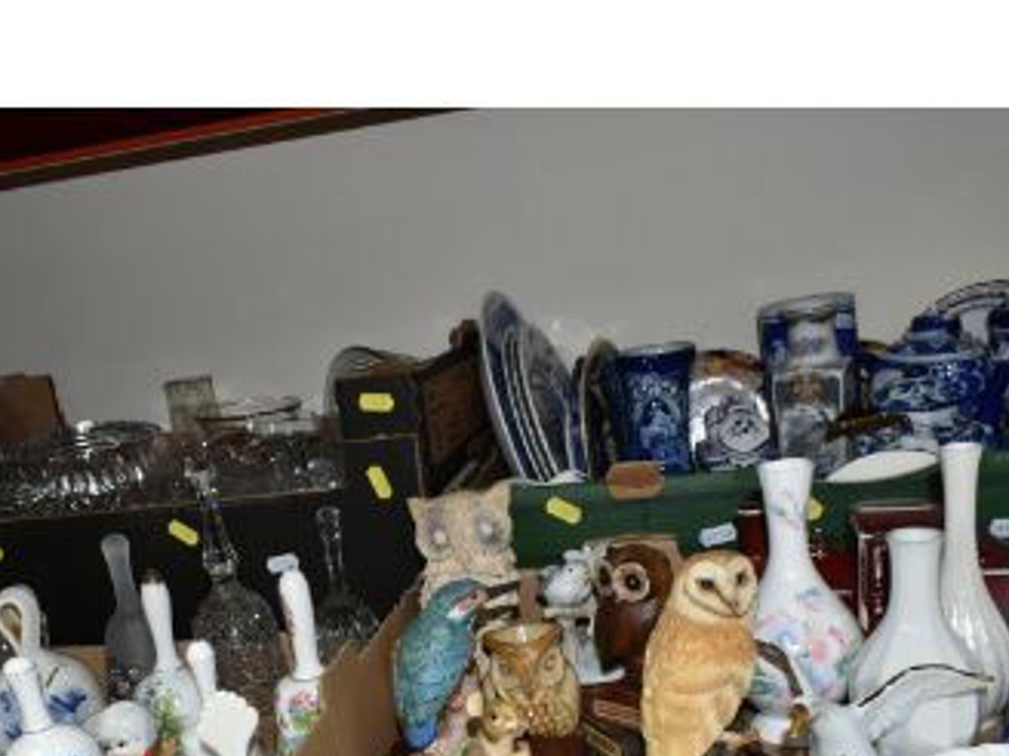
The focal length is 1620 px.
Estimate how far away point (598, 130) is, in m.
1.524
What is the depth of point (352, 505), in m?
1.243
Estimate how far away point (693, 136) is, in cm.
150.6
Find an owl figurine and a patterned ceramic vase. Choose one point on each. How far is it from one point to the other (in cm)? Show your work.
Owl figurine: pixel (696, 665), depth ~ 93.7 cm
Patterned ceramic vase: pixel (798, 606), depth ~ 105.0 cm
Difference across the image ~ 8.9 cm
Depth difference = 105.0 - 93.7 = 11.3 cm
Straight-line distance = sqrt(difference across the image**2 + depth difference**2) = sqrt(8.9**2 + 11.3**2) = 14.4 cm
